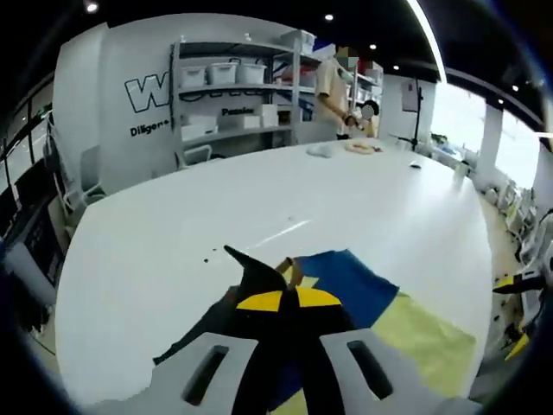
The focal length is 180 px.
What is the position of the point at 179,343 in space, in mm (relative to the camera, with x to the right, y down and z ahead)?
(-147, 197, 180)

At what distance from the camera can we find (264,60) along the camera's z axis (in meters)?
2.172

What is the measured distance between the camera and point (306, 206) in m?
0.505

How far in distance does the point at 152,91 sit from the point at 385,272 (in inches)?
102.51

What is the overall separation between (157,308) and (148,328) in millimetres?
44

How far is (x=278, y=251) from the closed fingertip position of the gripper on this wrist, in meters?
0.240

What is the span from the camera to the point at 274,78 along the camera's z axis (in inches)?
93.11

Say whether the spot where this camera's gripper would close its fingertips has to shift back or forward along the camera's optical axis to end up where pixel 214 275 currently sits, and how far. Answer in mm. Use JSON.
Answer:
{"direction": "forward", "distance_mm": 177}

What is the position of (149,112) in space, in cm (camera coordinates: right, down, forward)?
(-158.8, -115.1, 158.1)

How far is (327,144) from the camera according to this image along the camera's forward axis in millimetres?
1188

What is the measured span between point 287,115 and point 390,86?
4144 mm

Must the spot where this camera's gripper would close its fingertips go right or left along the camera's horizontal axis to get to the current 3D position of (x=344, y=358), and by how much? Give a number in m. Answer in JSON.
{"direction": "right", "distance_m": 0.023}

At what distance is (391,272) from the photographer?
0.300 metres

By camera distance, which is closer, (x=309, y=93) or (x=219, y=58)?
(x=219, y=58)

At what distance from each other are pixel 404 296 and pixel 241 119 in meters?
2.290

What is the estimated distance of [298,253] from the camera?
355 mm

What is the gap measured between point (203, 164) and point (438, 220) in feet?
3.282

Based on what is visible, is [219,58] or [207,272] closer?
[207,272]

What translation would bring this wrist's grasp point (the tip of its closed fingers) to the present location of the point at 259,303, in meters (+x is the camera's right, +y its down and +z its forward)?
(-0.008, -0.004, -0.043)

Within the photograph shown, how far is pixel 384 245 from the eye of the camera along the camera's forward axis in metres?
0.370

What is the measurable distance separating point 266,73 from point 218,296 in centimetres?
300.5

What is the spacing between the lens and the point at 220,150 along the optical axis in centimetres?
233.3

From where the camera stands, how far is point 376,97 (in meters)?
3.484

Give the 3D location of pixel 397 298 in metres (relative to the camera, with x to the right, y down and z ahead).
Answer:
(0.205, 0.160, 0.246)

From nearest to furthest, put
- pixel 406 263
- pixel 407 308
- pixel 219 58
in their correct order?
pixel 407 308, pixel 406 263, pixel 219 58

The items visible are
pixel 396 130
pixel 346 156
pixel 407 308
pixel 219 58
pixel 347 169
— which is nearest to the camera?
pixel 407 308

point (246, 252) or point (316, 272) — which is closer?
point (316, 272)
